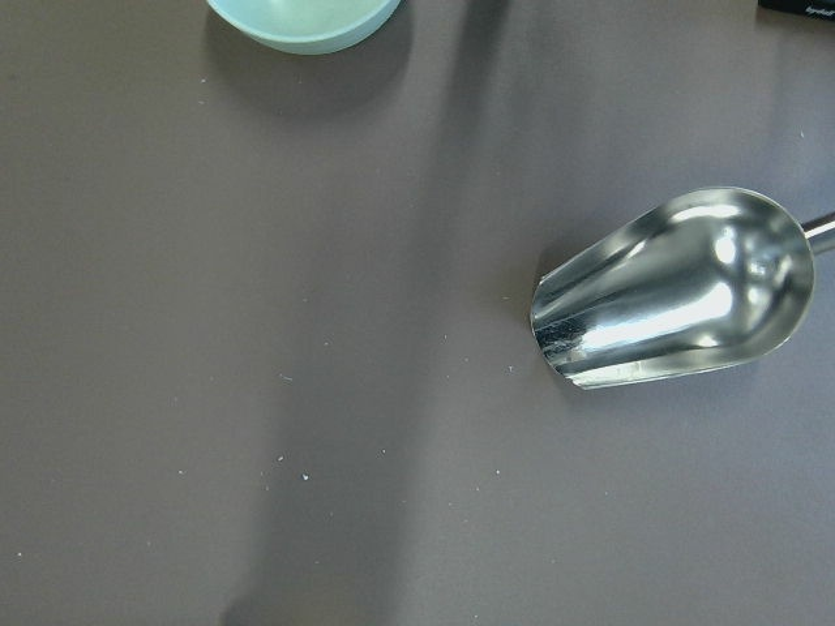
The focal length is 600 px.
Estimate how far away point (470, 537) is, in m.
0.362
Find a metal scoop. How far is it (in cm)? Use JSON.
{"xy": [702, 283], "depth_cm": 33.4}
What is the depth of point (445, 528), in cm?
36.3
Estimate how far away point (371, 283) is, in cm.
37.4
